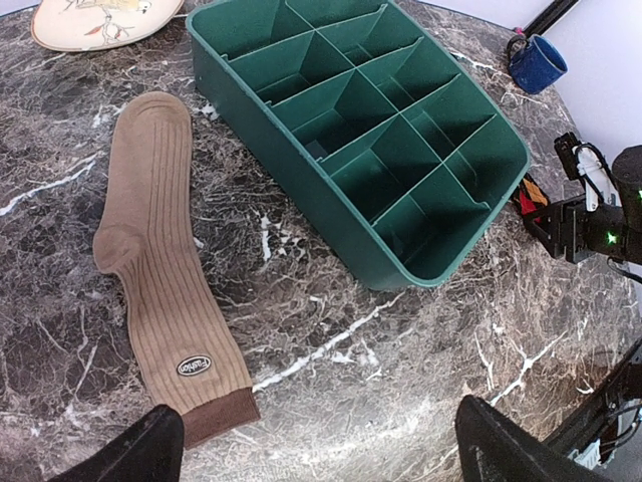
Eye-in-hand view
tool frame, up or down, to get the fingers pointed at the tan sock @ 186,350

You'd move down.

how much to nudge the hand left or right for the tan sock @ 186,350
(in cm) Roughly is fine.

Should be 10 cm left.

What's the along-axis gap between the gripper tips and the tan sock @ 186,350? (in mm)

Close to 125 mm.

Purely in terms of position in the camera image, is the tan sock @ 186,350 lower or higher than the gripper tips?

In the camera image, the tan sock @ 186,350 appears higher than the gripper tips.

